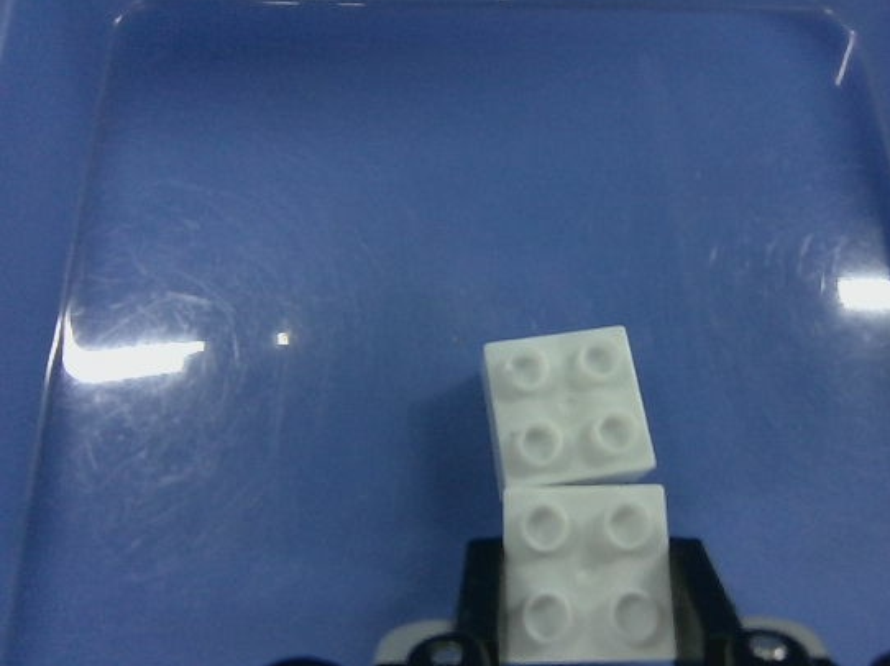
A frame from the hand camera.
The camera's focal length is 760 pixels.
teleop here, will the loose block at (567, 405) fit between the pads at 20mm open?
Answer: Nope.
What distance separates the loose block at (567, 405) from the gripped block at (587, 574) (mm)? No need to be exact.
Answer: 35mm.
Tell me how far into the scene the gripped block at (587, 574) sits, measured from the camera. (Unit: mm) No need to be exact.
Answer: 143mm.
